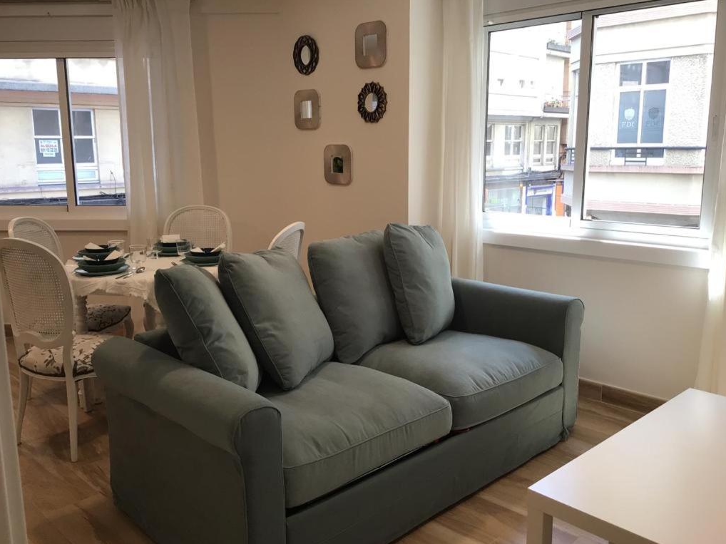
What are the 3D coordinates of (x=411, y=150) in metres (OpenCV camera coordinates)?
(0.29, -0.72, 3.83)

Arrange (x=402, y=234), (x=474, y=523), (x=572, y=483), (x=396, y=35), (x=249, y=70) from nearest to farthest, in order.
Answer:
(x=572, y=483)
(x=474, y=523)
(x=402, y=234)
(x=396, y=35)
(x=249, y=70)

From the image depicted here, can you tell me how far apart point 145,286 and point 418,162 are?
1747 millimetres

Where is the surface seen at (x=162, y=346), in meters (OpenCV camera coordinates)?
(-0.73, 0.27, 2.38)

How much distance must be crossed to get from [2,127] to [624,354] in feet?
14.8

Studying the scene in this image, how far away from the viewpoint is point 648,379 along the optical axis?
332 centimetres

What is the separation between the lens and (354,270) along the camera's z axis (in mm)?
2791

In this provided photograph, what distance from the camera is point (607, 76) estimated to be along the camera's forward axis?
3371mm

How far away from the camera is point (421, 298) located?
2875mm

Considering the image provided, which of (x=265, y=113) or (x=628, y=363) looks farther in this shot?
(x=265, y=113)

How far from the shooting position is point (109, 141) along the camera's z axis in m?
4.91

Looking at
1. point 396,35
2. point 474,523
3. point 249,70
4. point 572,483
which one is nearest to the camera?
point 572,483

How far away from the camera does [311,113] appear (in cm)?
438

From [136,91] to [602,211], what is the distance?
311cm

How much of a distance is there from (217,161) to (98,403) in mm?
2020

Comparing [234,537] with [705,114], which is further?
[705,114]

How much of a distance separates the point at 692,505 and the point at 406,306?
1.42 metres

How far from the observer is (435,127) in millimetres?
3941

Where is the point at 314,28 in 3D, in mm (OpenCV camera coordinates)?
(-320, -1593, 4276)

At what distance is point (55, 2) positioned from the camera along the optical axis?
4542 mm

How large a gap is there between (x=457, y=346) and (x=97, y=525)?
61.5 inches

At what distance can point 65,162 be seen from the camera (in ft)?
16.0

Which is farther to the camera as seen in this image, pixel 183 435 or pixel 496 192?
pixel 496 192
